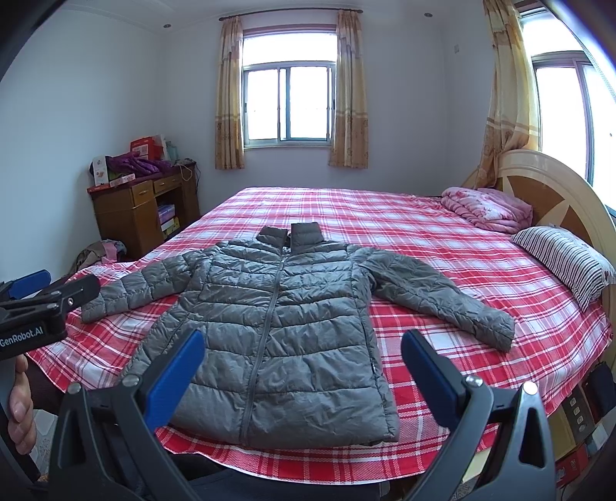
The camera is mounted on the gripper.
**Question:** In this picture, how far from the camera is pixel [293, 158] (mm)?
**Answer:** 2266

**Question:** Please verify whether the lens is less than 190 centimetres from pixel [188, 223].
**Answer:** Nope.

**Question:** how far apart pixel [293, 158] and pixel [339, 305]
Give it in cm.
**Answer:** 218.1

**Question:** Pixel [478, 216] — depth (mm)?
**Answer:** 992

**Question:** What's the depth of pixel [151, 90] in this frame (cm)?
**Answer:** 179.4

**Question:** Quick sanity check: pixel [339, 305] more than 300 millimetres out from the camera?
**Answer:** Yep.

